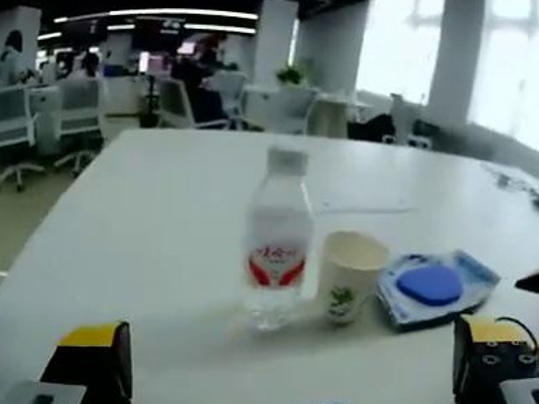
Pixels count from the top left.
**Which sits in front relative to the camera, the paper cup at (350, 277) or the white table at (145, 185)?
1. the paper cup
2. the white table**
1.

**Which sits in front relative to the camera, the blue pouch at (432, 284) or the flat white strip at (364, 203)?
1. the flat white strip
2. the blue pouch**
2.

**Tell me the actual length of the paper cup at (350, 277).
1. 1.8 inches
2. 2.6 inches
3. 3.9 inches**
3.

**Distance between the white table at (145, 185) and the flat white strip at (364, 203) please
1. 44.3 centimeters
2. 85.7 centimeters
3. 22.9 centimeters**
1.

